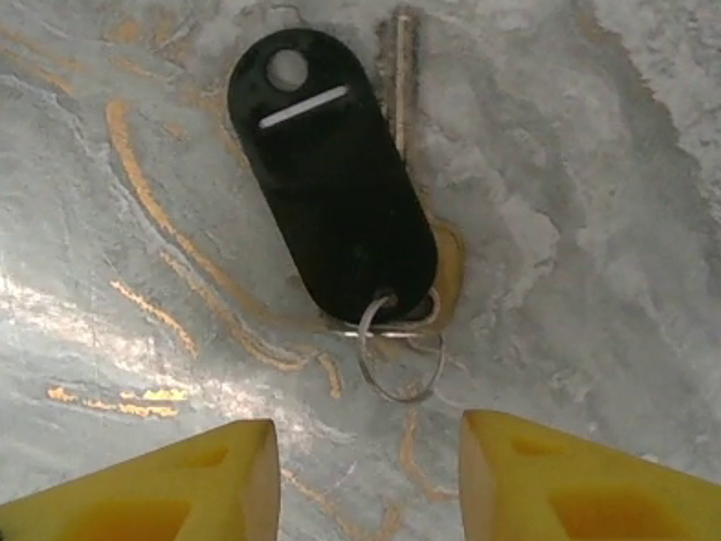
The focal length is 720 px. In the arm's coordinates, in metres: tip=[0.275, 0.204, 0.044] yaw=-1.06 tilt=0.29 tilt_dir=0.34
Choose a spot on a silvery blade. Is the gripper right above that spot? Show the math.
Silvery blade: at (404, 87)
Going straight down, the gripper lands at: (360, 361)
Offset right in the image ≈ 0.008 m
Offset up in the image ≈ 0.046 m
Image right, in the arm's axes = (cos(yaw), sin(yaw)) = (cos(-1.06), sin(-1.06)) = (0.489, -0.872)
Image up, in the arm's axes = (-sin(yaw), cos(yaw)) = (0.872, 0.489)
Move = offset right × image right + offset up × image up = 0.008 × (0.489, -0.872) + 0.046 × (0.872, 0.489) = (0.044, 0.016) m
New position = tip + move = (0.275, 0.204) + (0.044, 0.016) = (0.319, 0.220) m
Length of the move = √(0.044² + 0.016²) = 0.047 m
Lined up (within 0.02 m)? 0.047 ≥ 0.02, so no
